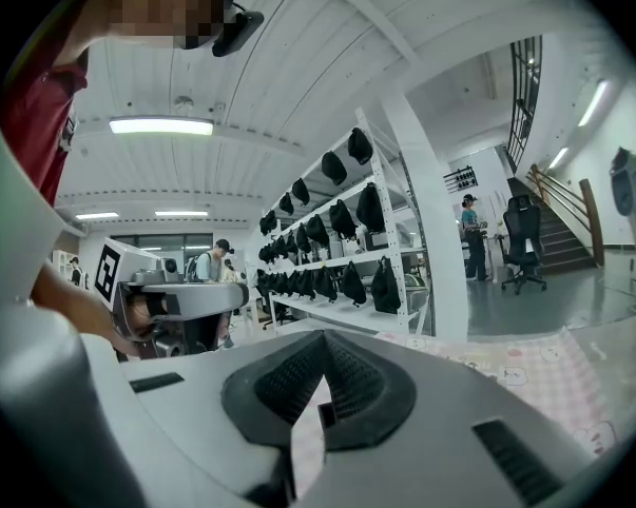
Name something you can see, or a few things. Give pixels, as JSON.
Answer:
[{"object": "pink checked cloth", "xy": [508, 365]}]

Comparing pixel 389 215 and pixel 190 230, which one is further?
pixel 190 230

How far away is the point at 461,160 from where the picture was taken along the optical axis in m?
4.436

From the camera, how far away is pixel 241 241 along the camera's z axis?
4.894 meters

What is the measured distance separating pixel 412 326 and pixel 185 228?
586.3 centimetres

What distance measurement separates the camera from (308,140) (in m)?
2.179

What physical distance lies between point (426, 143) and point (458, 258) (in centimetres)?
92.6

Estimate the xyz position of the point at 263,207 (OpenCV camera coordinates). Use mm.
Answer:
(-1450, -1231, 3998)

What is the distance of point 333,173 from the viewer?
1038 millimetres

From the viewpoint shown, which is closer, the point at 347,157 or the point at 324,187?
the point at 347,157

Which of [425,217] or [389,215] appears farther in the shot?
[425,217]

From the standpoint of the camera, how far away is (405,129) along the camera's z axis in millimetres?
1040

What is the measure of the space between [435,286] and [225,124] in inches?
114.43

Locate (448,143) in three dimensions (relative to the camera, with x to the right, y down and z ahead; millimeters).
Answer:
(4511, -3843, 3844)

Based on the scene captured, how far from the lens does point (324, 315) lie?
1.285 m

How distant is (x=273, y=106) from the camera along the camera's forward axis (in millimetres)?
1490

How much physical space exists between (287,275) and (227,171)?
2.418 metres

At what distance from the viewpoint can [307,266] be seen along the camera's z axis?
4.692 ft
